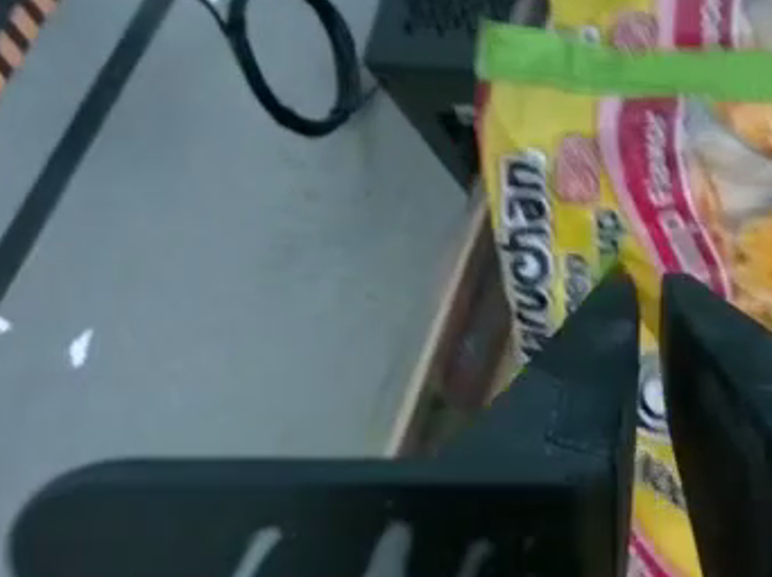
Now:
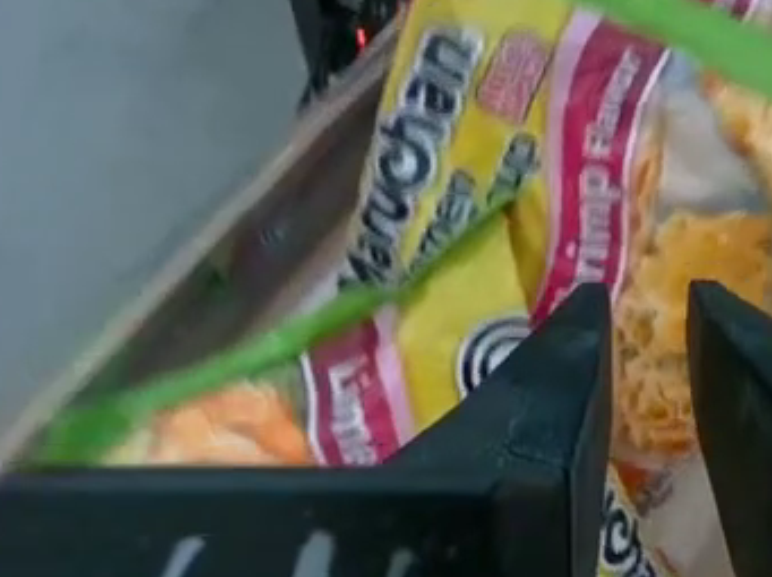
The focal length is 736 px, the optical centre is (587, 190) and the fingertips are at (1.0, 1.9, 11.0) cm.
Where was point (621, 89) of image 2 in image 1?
[658, 145]
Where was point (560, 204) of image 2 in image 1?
[655, 251]
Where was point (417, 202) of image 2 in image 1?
[550, 290]
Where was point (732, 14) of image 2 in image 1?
[722, 49]
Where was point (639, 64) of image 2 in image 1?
[663, 121]
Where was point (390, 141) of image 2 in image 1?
[512, 253]
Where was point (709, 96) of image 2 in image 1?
[728, 121]
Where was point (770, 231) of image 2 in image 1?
out of view
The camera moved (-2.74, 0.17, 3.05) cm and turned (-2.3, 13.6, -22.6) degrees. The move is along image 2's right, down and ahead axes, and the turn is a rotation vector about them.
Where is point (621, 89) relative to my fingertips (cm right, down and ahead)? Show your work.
Same point in image 1: (658, 145)
Lens distortion: small
Corrected for the turn = (658, 145) rotated by (2.3, -13.6, 22.6) degrees = (505, 112)
Shift in x = 505 − 621 = -116 px
Pixels from centre = 505 − 587 = -82 px
Depth = (focal length × move right − pixels from centre × move ahead) / shift = (736 × (-2.74) − (-82) × 3.05) / (-116) = (-2016.64 − (-250.1)) / (-116) = -1766.54 / (-116) = 15.2 cm
Right of the camera = (x − centre x) × depth / focal length = (621 − 587) × 15.2 / 736 = 0.7 cm
Down from the camera = (y − centre y) × depth / focal length = (89 − 190) × 15.2 / 736 = -2.1 cm
From the fingertips = (right, down, depth) − fingertips = (0.7, -2.1, 15.2) − (1.0, 1.9, 11.0) = (-0.3, -4.0, 4.2) cm
Between the fingers? no
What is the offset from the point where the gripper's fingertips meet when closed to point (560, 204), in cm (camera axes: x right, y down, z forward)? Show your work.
Same point in image 1: (655, 251)
Lens distortion: small
Corrected for the turn = (655, 251) rotated by (2.3, -13.6, 22.6) degrees = (461, 210)
Shift in x = 461 − 560 = -99 px
Pixels from centre = 461 − 587 = -126 px
Depth = (focal length × move right − pixels from centre × move ahead) / shift = (736 × (-2.74) − (-126) × 3.05) / (-99) = (-2016.64 − (-384.3)) / (-99) = -1632.34 / (-99) = 16.5 cm
Right of the camera = (x − centre x) × depth / focal length = (560 − 587) × 16.5 / 736 = -0.6 cm
Down from the camera = (y − centre y) × depth / focal length = (204 − 190) × 16.5 / 736 = 0.3 cm
From the fingertips = (right, down, depth) − fingertips = (-0.6, 0.3, 16.5) − (1.0, 1.9, 11.0) = (-1.6, -1.6, 5.5) cm
Between the fingers? no
